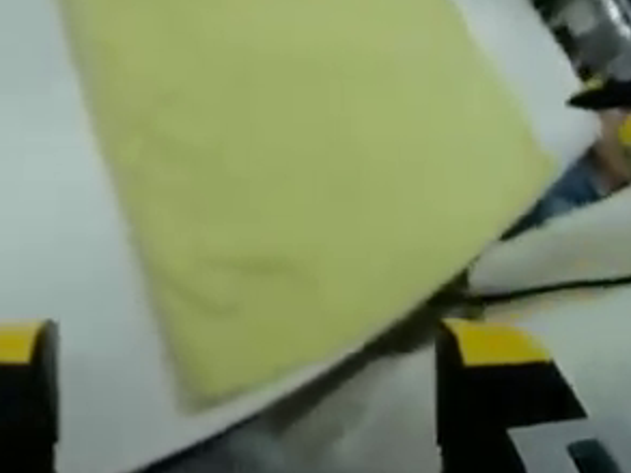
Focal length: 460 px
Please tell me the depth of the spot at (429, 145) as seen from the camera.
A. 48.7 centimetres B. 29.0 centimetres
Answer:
B. 29.0 centimetres
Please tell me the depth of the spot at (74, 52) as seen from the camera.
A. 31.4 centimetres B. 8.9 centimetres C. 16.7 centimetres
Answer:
C. 16.7 centimetres
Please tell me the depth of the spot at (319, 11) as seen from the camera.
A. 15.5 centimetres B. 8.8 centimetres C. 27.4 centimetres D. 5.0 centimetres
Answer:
C. 27.4 centimetres
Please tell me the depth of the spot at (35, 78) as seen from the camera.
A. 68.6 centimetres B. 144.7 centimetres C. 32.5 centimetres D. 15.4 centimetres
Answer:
D. 15.4 centimetres
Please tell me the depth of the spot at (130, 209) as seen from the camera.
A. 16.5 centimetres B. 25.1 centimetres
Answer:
A. 16.5 centimetres
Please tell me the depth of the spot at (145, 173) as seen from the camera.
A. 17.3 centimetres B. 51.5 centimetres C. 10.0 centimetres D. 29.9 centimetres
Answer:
A. 17.3 centimetres
